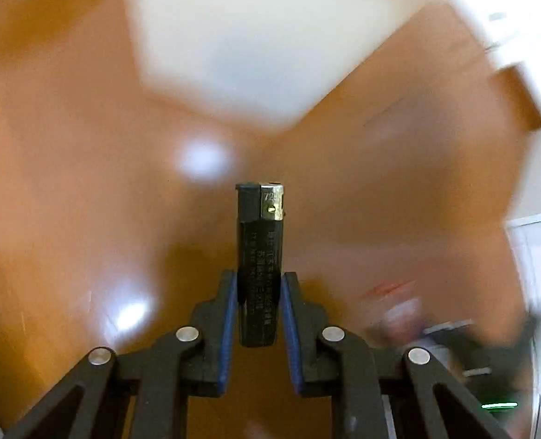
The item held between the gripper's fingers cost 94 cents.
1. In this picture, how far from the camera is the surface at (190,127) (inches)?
Looks like 11 inches.
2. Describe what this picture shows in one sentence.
A black robot gripper holds a small, shiny black object with a metallic top upright above a blurry brown surface.
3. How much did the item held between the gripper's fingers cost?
94 cents
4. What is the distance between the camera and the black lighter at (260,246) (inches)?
4 inches from the camera.
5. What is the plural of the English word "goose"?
Geese
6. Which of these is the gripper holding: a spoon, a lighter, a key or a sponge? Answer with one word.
Lighter
